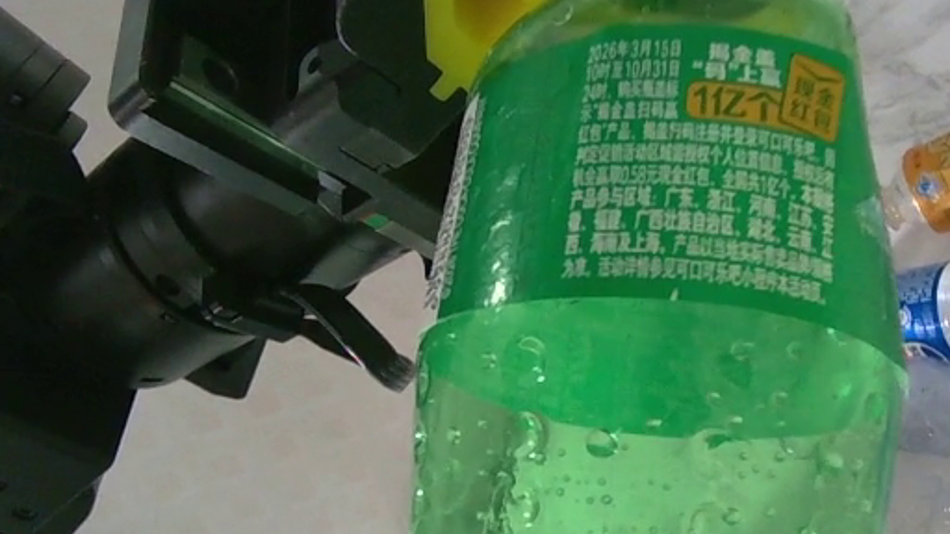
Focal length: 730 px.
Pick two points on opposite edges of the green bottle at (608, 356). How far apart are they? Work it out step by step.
True size ≈ 4.9 cm
Opposite edges: (422, 356), (900, 356)
Size in pixels = 900 − 422 = 478 px
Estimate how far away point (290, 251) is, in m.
0.151
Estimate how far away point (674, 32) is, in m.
0.074
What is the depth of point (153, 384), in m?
0.198
